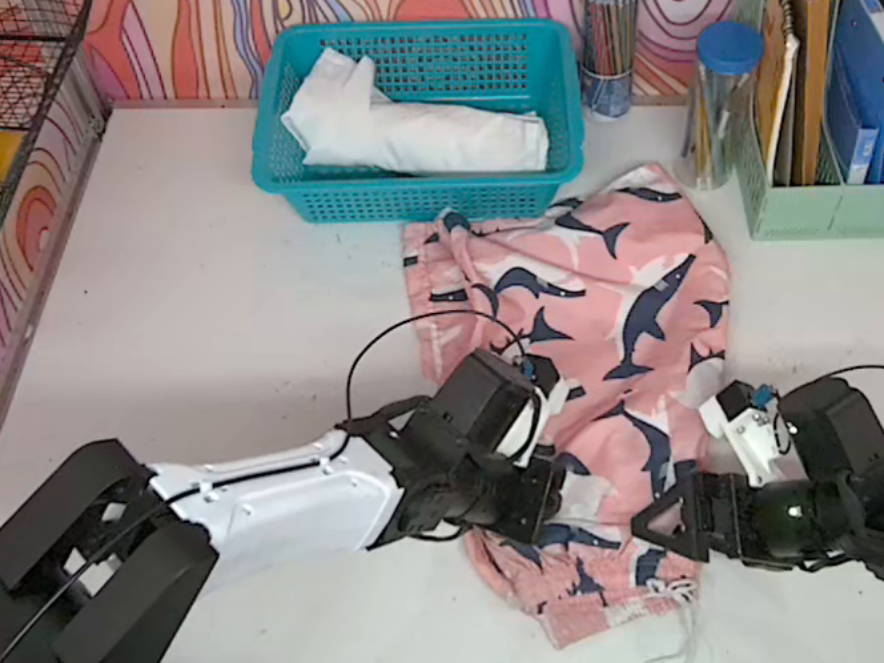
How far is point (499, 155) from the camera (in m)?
1.086
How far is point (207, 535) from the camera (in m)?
0.481
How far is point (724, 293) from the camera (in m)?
1.007
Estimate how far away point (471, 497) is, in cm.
73.8
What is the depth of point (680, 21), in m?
1.183
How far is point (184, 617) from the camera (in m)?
0.456
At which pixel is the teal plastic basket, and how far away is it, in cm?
(360, 119), 112.1 cm
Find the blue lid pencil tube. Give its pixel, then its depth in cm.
(609, 19), 110.9 cm
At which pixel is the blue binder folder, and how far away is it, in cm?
(880, 87), 97.0 cm
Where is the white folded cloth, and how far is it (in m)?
(338, 116), 1.117 m
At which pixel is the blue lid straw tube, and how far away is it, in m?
(730, 59), 0.980 m
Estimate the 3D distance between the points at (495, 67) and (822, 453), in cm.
65.2
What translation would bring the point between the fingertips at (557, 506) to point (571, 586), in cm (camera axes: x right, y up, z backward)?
1.0, -4.6, 6.4
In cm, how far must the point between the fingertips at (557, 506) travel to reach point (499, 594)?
9.0
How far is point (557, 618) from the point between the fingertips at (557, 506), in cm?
9.4
